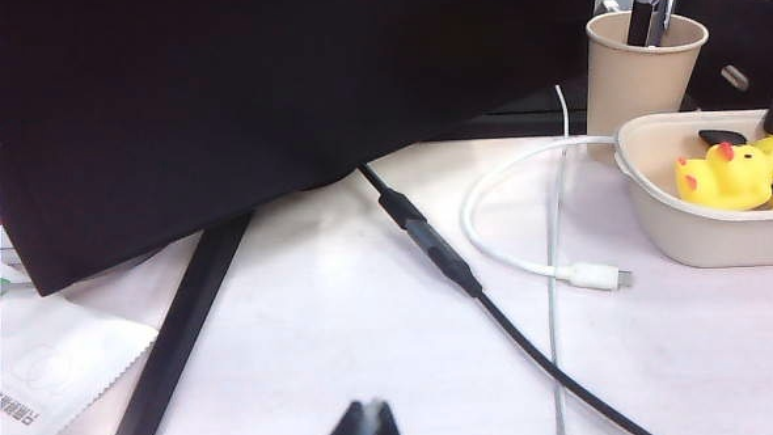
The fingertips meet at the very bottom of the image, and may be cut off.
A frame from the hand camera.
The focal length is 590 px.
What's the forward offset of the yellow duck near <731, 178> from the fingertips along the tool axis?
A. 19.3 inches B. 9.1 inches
B.
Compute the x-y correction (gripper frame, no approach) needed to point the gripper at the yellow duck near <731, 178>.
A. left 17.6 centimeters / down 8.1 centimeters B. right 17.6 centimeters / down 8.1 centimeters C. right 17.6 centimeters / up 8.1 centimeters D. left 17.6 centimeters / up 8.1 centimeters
B.
